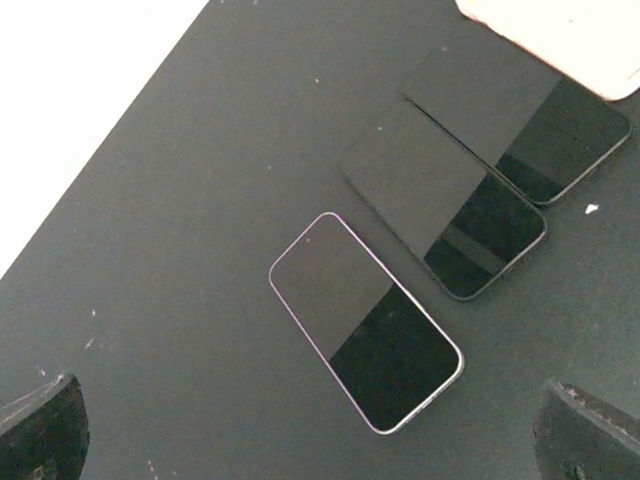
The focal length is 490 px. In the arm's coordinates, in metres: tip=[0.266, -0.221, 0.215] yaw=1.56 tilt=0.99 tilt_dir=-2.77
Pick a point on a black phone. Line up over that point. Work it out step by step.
Black phone: pixel (387, 353)
Going straight down, the gripper lands at: (507, 449)
Gap right in the picture ≈ -0.063 m
Gap up in the picture ≈ 0.056 m
Picture right, in the arm's axes = (cos(yaw), sin(yaw)) = (cos(1.56), sin(1.56)) = (0.011, 1.000)
Picture up, in the arm's axes = (-sin(yaw), cos(yaw)) = (-1.000, 0.011)
Move = gap right × picture right + gap up × picture up = -0.063 × (0.011, 1.000) + 0.056 × (-1.000, 0.011) = (-0.057, -0.062) m
Target = tip + move = (0.266, -0.221) + (-0.057, -0.062) = (0.209, -0.283) m
Length of the move = √((-0.057)² + (-0.062)²) = 0.084 m
Already lined up (within 0.02 m)? 0.084 ≥ 0.02, so no
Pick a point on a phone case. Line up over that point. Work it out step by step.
Phone case: pixel (603, 16)
Going straight down, the gripper lands at: (507, 449)
Gap right in the picture ≈ 0.098 m
Gap up in the picture ≈ 0.248 m
Picture right, in the arm's axes = (cos(yaw), sin(yaw)) = (cos(1.56), sin(1.56)) = (0.011, 1.000)
Picture up, in the arm's axes = (-sin(yaw), cos(yaw)) = (-1.000, 0.011)
Move = gap right × picture right + gap up × picture up = 0.098 × (0.011, 1.000) + 0.248 × (-1.000, 0.011) = (-0.247, 0.101) m
Target = tip + move = (0.266, -0.221) + (-0.247, 0.101) = (0.019, -0.120) m
Length of the move = √((-0.247)² + 0.101²) = 0.267 m
Already lined up (within 0.02 m)? 0.267 ≥ 0.02, so no
